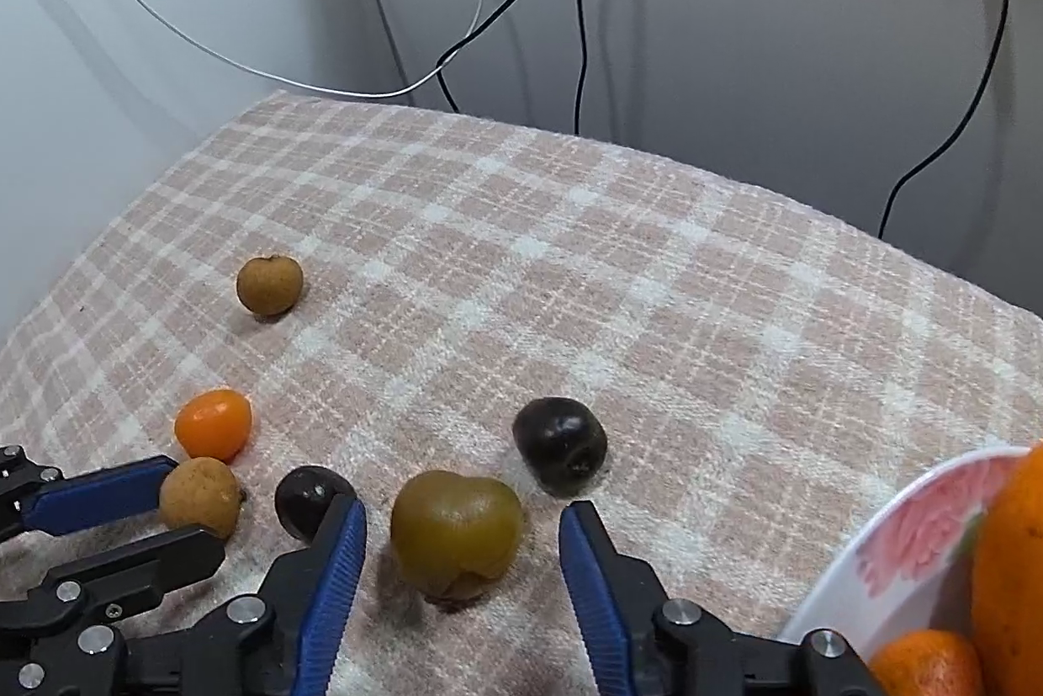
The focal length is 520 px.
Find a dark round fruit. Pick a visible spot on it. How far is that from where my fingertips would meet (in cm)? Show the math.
Where the fingertips would meet: at (461, 524), depth ≈ 12.9 cm
Dark round fruit: at (558, 436), depth ≈ 12.6 cm
Forward = object depth - fingertip depth = 12.6 - 12.9 = -0.3 cm
Right of the fingertips ≈ 2.4 cm
Down from the fingertips ≈ -2.3 cm
Total distance = √(forward² + right² + down²) = √((-0.3)² + 2.4² + (-2.3)²) = 3.3 cm
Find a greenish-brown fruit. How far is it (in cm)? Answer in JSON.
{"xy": [454, 527], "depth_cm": 11.3}
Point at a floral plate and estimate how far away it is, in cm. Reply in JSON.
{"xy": [870, 603], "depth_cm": 7.8}
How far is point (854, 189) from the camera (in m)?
0.267
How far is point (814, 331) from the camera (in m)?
0.144
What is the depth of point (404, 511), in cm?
12.0
